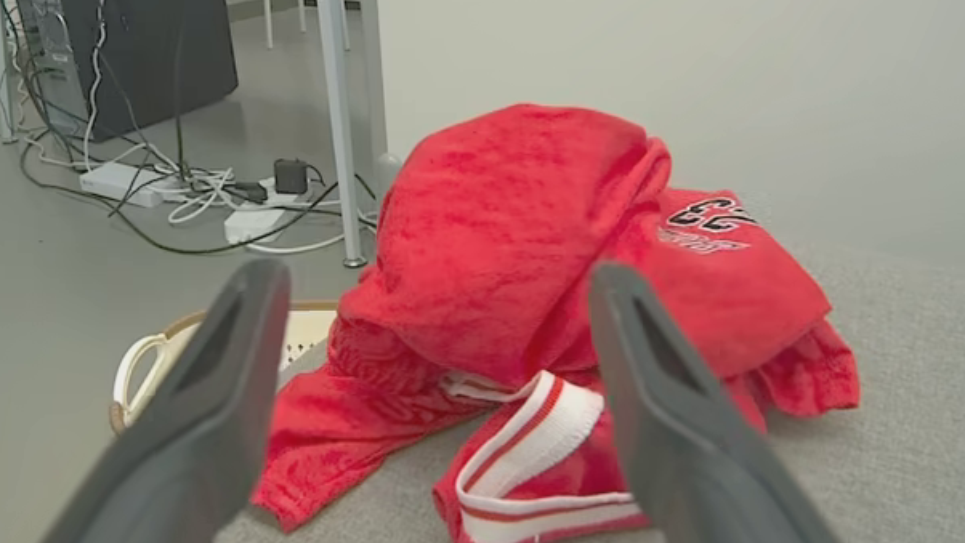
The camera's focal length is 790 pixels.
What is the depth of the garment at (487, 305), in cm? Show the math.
True span ≈ 14.6 cm
Opposite edges: (407, 162), (612, 527)
Span in the image = sqrt((612 - 407)^2 + (527 - 162)^2) = 419 px
Depth = focal length * true span / span in the image = 790 * 14.6 / 419 = 27.5 cm
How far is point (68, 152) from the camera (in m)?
1.87
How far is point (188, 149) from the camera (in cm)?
180.2
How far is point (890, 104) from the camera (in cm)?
68.9
